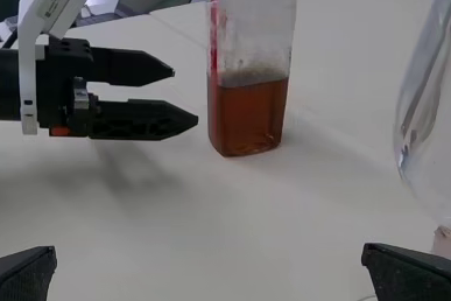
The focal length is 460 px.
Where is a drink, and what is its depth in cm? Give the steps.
Location: (246, 112)
Edge pixels: (248, 79), (248, 154)
Size in pixels = 154 − 79 = 75 px
True size ≈ 6.0 cm
Distance = focal length × true size ÷ size in pixels = 460 × 6.0 ÷ 75 = 36.8 cm
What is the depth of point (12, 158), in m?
0.38
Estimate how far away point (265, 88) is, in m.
0.34
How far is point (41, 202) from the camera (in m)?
0.33
